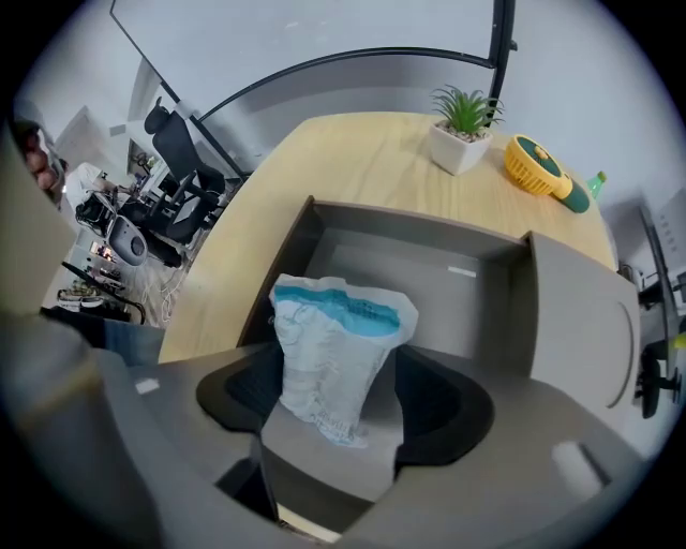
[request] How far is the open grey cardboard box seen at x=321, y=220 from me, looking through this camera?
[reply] About 5.6in.
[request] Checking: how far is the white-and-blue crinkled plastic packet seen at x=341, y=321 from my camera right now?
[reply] About 2.8in.
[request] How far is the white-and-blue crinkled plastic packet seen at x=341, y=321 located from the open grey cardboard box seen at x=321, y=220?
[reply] About 3.9in.
